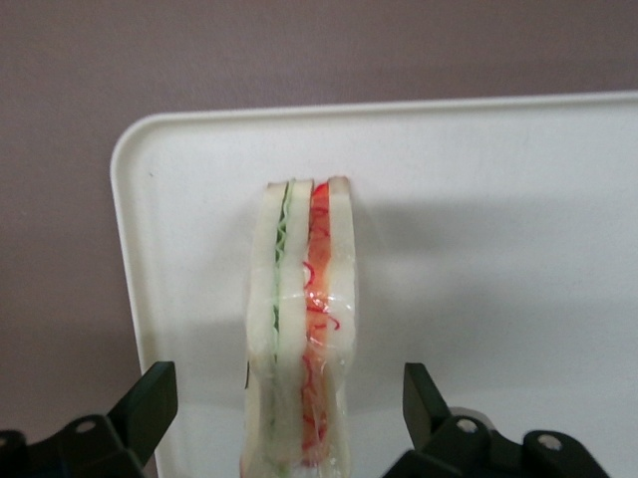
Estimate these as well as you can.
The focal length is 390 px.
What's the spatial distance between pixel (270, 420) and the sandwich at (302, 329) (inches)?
Somewhere around 1.6 inches.
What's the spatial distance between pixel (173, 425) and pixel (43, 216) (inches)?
Somewhere around 6.2 inches.
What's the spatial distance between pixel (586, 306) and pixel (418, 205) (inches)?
Somewhere around 4.8 inches.
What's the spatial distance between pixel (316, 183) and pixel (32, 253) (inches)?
Somewhere around 7.1 inches.
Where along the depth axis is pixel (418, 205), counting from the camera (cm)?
Looks like 22.3 centimeters.
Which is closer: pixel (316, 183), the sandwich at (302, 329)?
Looks like the sandwich at (302, 329).
